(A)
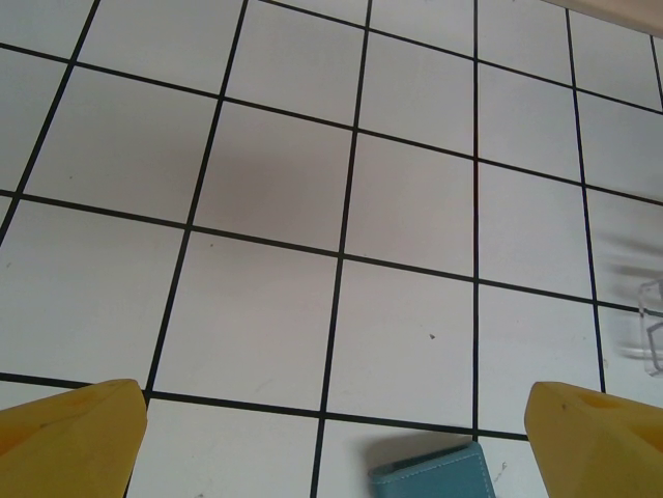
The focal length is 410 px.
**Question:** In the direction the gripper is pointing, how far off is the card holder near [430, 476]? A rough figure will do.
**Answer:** roughly 3 inches

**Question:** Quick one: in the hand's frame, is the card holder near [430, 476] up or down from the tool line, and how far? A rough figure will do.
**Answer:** 6 inches down

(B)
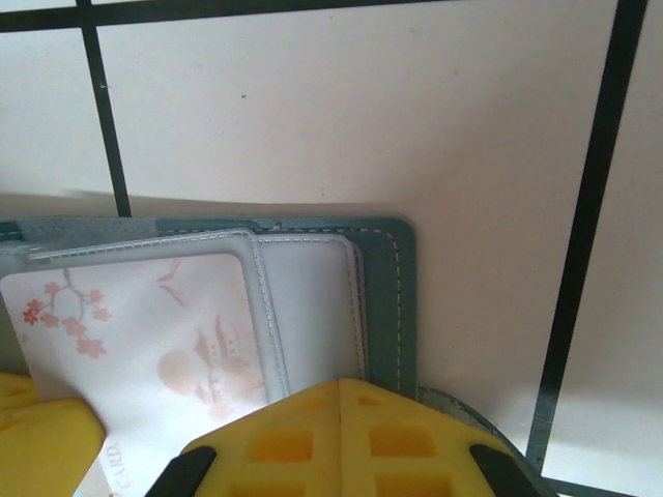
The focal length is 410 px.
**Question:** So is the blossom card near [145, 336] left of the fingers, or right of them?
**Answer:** left

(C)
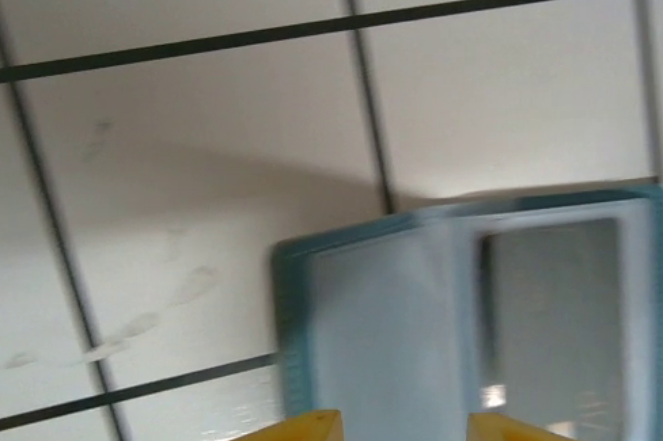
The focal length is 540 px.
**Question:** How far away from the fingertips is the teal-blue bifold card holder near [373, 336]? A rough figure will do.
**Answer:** roughly 3 inches

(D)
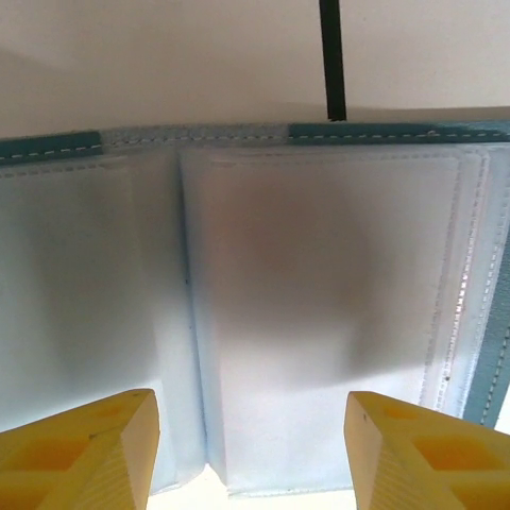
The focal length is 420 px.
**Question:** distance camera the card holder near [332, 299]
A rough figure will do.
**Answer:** roughly 4 inches

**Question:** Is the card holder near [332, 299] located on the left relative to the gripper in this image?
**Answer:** no

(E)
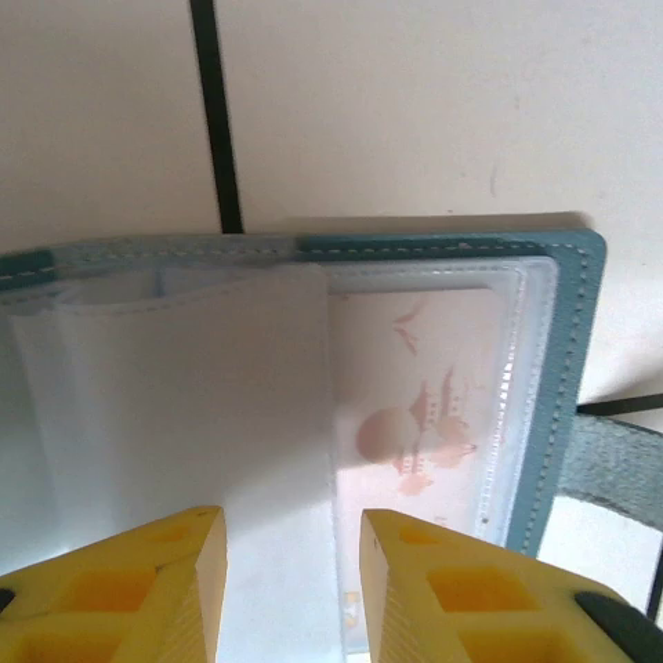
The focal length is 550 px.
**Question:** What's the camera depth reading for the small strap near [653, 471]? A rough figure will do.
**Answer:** roughly 5 inches

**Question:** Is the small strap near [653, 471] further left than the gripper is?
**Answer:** no

